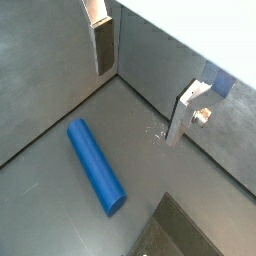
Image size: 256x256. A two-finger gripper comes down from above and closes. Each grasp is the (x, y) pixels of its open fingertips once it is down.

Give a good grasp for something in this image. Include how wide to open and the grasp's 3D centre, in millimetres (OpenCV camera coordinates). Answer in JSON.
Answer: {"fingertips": [[79, 177], [108, 154]], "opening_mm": 62, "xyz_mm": [-58, 52, 300]}

